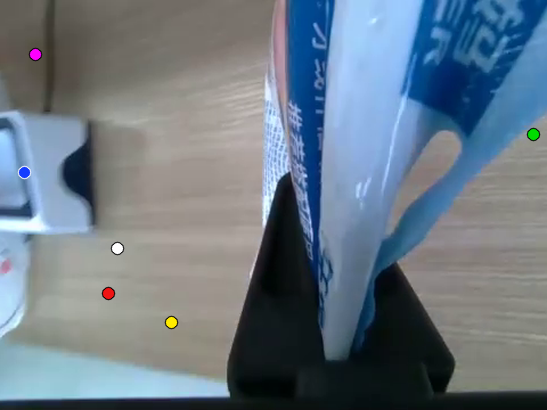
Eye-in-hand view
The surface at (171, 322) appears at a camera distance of 344 millimetres.
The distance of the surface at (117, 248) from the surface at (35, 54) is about 241 millimetres.
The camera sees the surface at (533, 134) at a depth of 223 millimetres.
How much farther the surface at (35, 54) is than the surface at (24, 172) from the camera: 87 millimetres.
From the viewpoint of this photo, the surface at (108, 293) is 376 millimetres away.
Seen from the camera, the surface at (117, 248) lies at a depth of 368 millimetres.
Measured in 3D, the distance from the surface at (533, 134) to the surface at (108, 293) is 382 millimetres.
